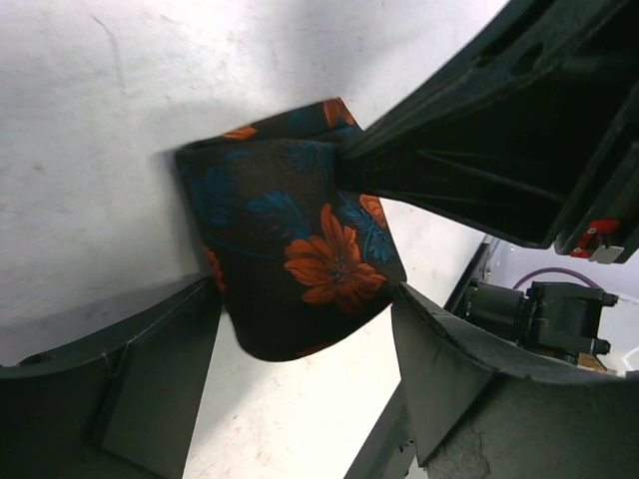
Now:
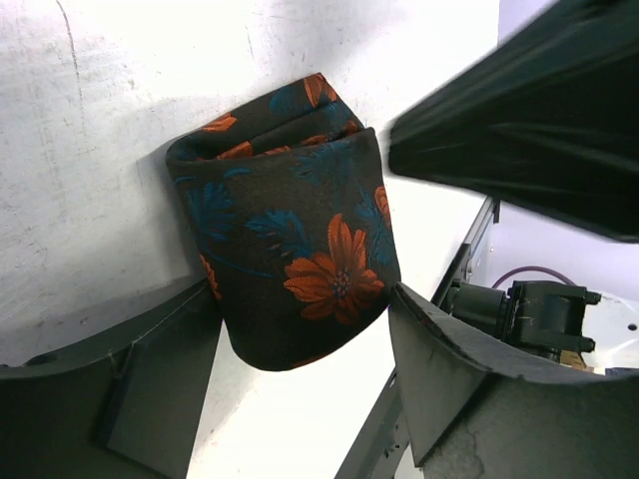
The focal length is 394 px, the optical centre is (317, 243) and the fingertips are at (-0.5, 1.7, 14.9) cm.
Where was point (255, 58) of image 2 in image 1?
[278, 69]
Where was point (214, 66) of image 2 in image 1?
[240, 78]
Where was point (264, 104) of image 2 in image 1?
[284, 120]
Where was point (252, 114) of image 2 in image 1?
[271, 127]
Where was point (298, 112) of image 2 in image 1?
[314, 130]
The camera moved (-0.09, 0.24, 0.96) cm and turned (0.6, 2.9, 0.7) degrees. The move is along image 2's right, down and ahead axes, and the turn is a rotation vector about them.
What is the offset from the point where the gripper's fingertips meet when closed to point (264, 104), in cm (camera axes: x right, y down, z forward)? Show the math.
In image 1: (284, 120)
Lens distortion: too large to triangulate
Estimated depth ≈ 15.2 cm
Right of the camera = (x - centre x) * depth / focal length = (264 - 317) * 15.2 / 394 = -2.0 cm
Down from the camera = (y - centre y) * depth / focal length = (104 - 243) * 15.2 / 394 = -5.4 cm
Offset = (right, down, depth) - fingertips = (-2.0, -5.4, 15.2) - (-0.5, 1.7, 14.9) = (-1.5, -7.1, 0.3) cm
Between the fingers? no
